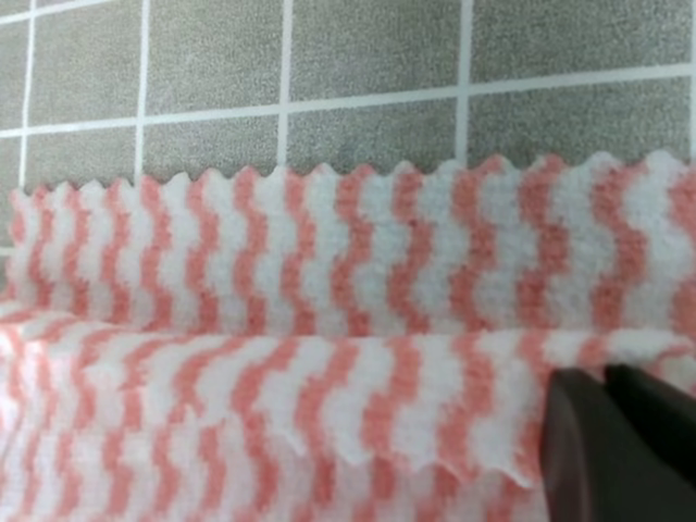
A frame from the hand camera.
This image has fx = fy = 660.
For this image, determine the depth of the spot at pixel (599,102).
5.6 inches.

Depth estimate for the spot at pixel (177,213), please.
7.3 inches.

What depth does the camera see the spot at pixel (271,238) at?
6.8 inches.

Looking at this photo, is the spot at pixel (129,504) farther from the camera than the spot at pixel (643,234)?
Yes.

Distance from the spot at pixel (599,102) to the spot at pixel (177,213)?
4.4 inches.

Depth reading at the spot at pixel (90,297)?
7.8 inches.

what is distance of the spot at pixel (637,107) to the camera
5.5 inches.

